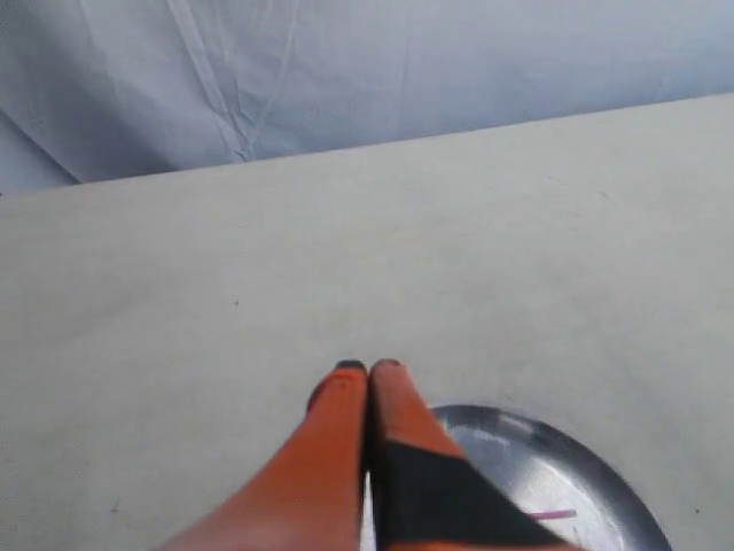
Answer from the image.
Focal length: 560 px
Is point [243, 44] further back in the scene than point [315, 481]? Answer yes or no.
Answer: yes
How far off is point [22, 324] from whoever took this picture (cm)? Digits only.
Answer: 51.8
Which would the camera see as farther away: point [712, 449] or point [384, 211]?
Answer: point [384, 211]
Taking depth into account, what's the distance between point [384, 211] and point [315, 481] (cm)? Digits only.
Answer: 58.6
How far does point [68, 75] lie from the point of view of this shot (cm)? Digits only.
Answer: 71.9
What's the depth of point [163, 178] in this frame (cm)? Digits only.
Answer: 68.3
